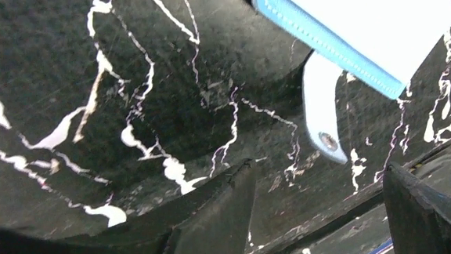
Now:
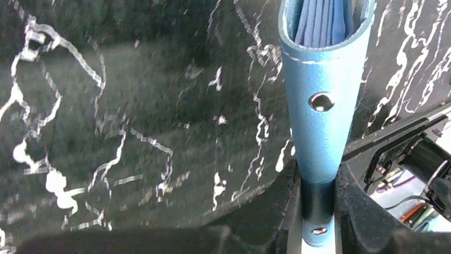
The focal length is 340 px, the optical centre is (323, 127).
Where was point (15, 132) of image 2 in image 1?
[116, 110]
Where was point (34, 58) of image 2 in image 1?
[108, 8]
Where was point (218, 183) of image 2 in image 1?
[356, 161]
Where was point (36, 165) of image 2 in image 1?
[149, 150]
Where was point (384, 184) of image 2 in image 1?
out of view
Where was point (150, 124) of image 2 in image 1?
[264, 89]
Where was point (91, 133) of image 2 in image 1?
[197, 107]
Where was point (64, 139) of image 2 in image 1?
[169, 115]
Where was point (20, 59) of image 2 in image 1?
[94, 12]
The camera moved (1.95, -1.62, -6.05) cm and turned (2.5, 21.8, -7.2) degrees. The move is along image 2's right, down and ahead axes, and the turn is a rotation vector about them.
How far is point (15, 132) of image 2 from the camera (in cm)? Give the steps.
Same point in image 1: (116, 110)
Lens distortion: too large to triangulate
Depth: about 15.0 cm
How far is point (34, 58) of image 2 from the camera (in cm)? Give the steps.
Same point in image 1: (108, 8)
Lens distortion: too large to triangulate
Depth: about 13.8 cm
